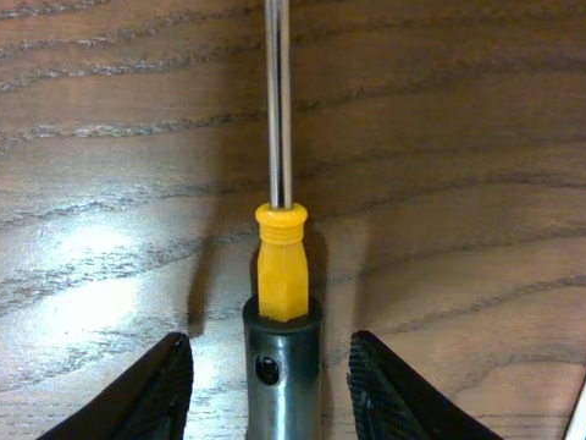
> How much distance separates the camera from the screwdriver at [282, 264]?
Roughly 82 mm
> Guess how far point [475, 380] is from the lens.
Roughly 114 mm
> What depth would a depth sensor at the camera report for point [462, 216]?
Roughly 95 mm
